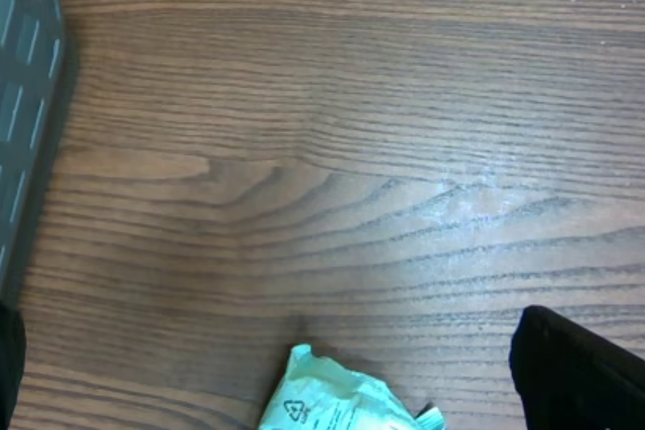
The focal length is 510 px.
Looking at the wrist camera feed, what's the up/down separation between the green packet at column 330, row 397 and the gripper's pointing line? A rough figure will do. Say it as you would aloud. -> Thirteen centimetres down.
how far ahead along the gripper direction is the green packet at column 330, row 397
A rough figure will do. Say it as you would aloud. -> Nine centimetres.
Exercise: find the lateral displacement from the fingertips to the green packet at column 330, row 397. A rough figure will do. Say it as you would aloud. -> Three centimetres to the right.
